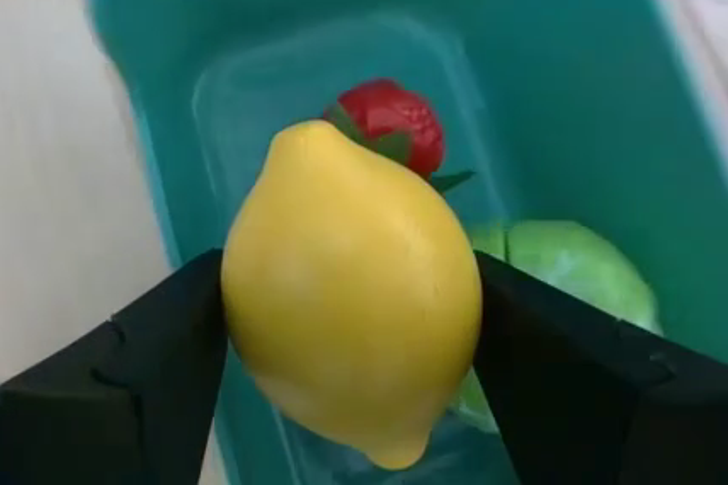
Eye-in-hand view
(1) Which direction should the green ball located at x=565, y=273 be nudged, left or right, to bring it sideways toward the strawberry located at x=390, y=128 in the picture? Answer in JSON.
Solution: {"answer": "left"}
(2) Suppose the lemon located at x=351, y=290 gets packed so it sits right over the green ball located at x=565, y=273. In the photo, does the lemon located at x=351, y=290 move right or left? Answer in JSON.
Solution: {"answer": "right"}
